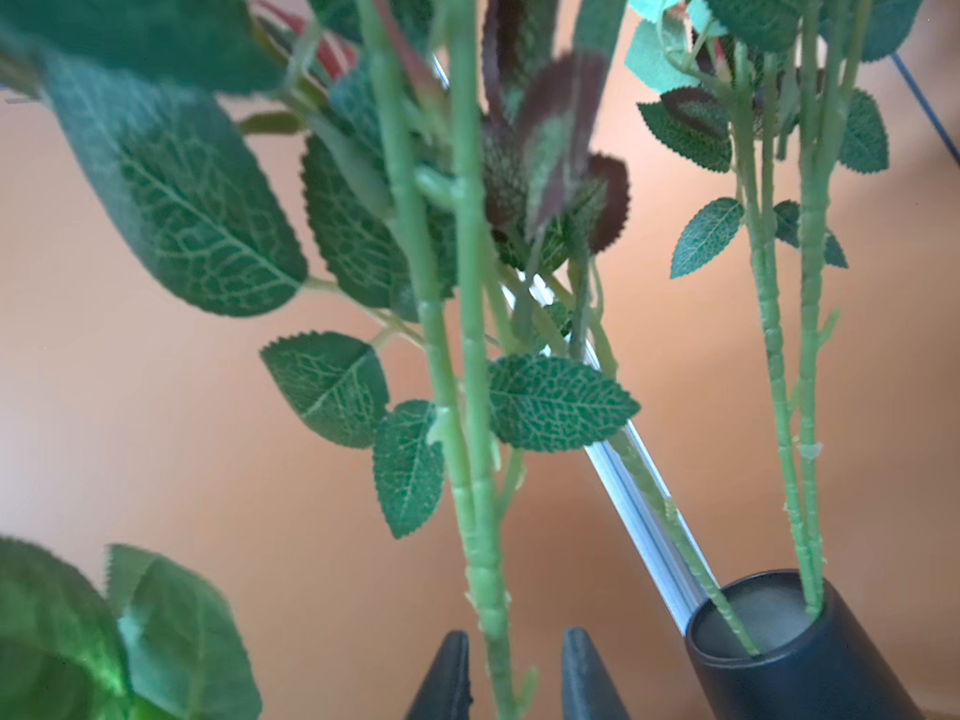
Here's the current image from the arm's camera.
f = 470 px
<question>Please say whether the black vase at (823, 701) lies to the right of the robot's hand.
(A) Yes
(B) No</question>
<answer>A</answer>
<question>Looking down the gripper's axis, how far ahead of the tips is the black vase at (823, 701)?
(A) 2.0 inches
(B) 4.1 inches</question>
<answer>A</answer>
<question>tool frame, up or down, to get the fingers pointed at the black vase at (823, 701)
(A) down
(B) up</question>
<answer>A</answer>
